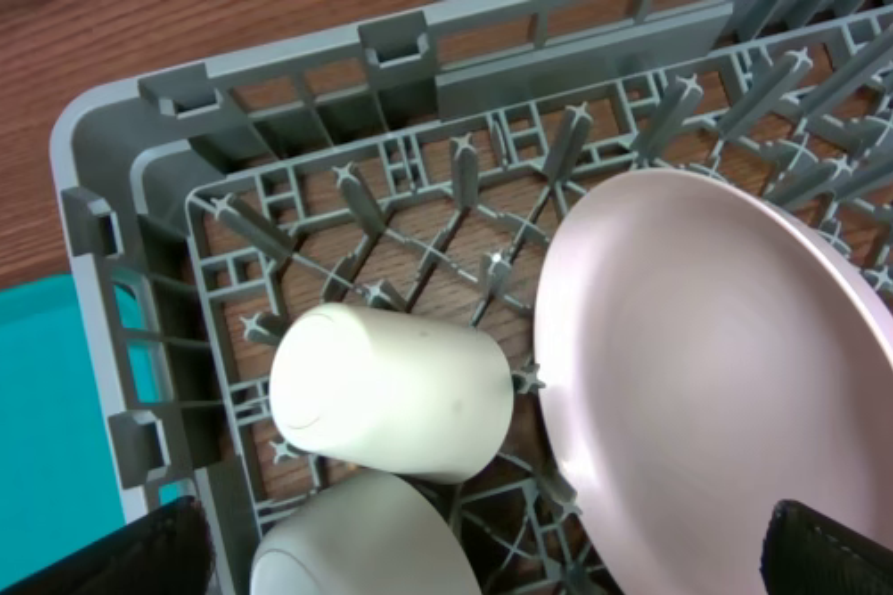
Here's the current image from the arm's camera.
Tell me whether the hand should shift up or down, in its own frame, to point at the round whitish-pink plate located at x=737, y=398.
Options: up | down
down

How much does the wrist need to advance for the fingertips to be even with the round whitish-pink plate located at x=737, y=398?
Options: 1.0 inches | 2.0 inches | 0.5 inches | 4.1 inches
4.1 inches

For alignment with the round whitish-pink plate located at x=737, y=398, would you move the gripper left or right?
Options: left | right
right

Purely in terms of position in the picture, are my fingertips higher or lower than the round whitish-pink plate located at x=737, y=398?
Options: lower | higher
lower

